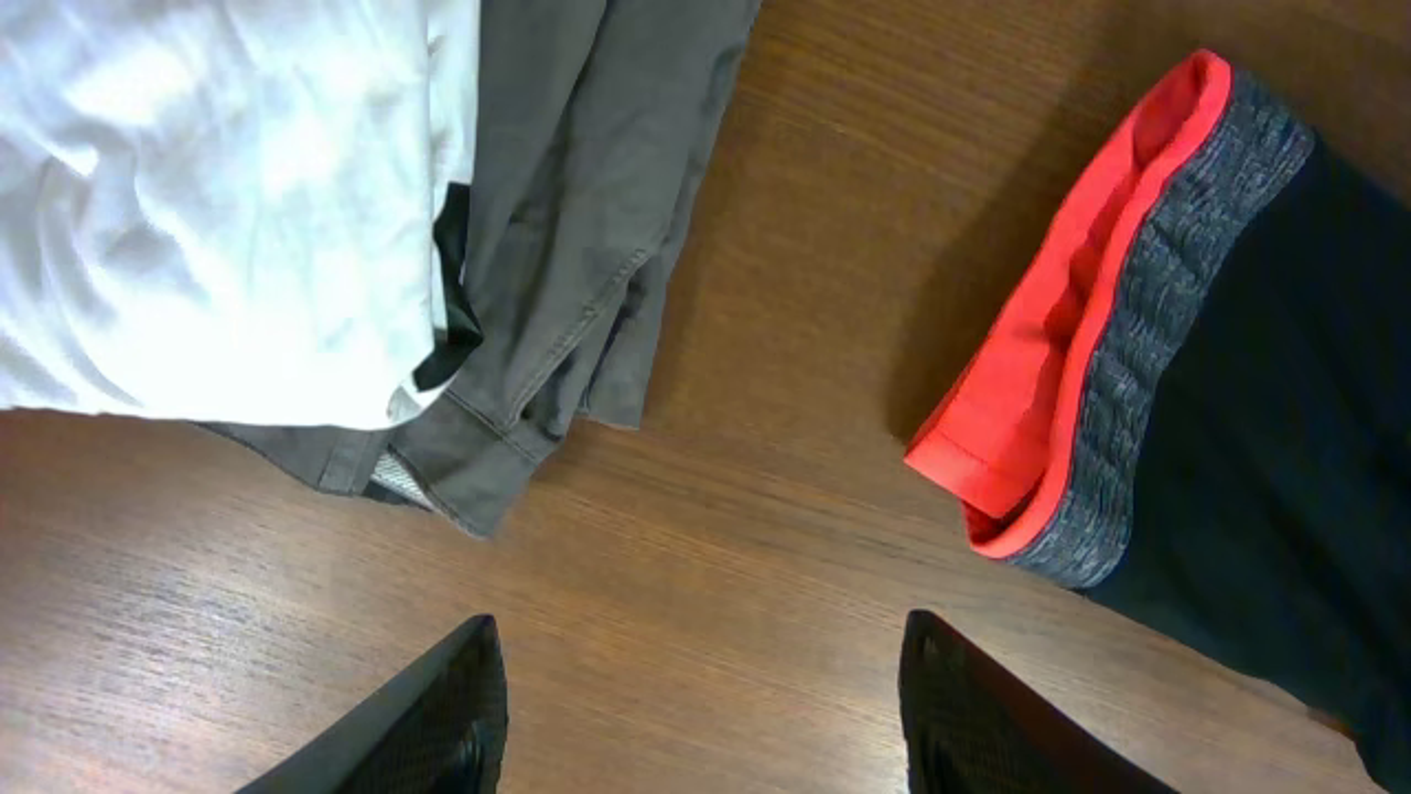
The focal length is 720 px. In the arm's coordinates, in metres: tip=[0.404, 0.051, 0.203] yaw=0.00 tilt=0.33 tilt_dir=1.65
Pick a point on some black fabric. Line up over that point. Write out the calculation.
Black fabric: pixel (1262, 572)
Spot straight below the gripper: (718, 413)
Gap right in the picture ~ 0.215 m
Gap up in the picture ~ -0.056 m
Picture right, in the arm's axes = (cos(yaw), sin(yaw)) = (cos(0.00), sin(0.00)) = (1.000, 0.000)
Picture up, in the arm's axes = (-sin(yaw), cos(yaw)) = (0.000, 1.000)
Move = gap right * picture right + gap up * picture up = 0.215 * (1.000, 0.000) + (-0.056) * (0.000, 1.000) = (0.215, -0.056) m
Target = tip + move = (0.404, 0.051) + (0.215, -0.056) = (0.619, -0.005) m
Length of the move = sqrt(0.215**2 + (-0.056)**2) = 0.222 m
Lined up before the move (within 0.02 m)? 0.222 >= 0.02, so no
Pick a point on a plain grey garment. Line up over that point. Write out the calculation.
Plain grey garment: pixel (605, 69)
Spot straight below the gripper: (718, 413)
Gap right in the picture ~ -0.040 m
Gap up in the picture ~ 0.126 m
Picture right, in the arm's axes = (cos(yaw), sin(yaw)) = (cos(0.00), sin(0.00)) = (1.000, 0.000)
Picture up, in the arm's axes = (-sin(yaw), cos(yaw)) = (0.000, 1.000)
Move = gap right * picture right + gap up * picture up = -0.040 * (1.000, 0.000) + 0.126 * (0.000, 1.000) = (-0.040, 0.126) m
Target = tip + move = (0.404, 0.051) + (-0.040, 0.126) = (0.364, 0.177) m
Length of the move = sqrt((-0.040)**2 + 0.126**2) = 0.132 m
Lined up before the move (within 0.02 m)? 0.132 >= 0.02, so no
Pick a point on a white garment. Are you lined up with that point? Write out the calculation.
White garment: pixel (237, 133)
Spot straight below the gripper: (718, 413)
Gap right in the picture ~ -0.138 m
Gap up in the picture ~ 0.094 m
Picture right, in the arm's axes = (cos(yaw), sin(yaw)) = (cos(0.00), sin(0.00)) = (1.000, 0.000)
Picture up, in the arm's axes = (-sin(yaw), cos(yaw)) = (0.000, 1.000)
Move = gap right * picture right + gap up * picture up = -0.138 * (1.000, 0.000) + 0.094 * (0.000, 1.000) = (-0.138, 0.094) m
Target = tip + move = (0.404, 0.051) + (-0.138, 0.094) = (0.266, 0.145) m
Length of the move = sqrt((-0.138)**2 + 0.094**2) = 0.167 m
Lined up (within 0.02 m)? 0.167 >= 0.02, so no
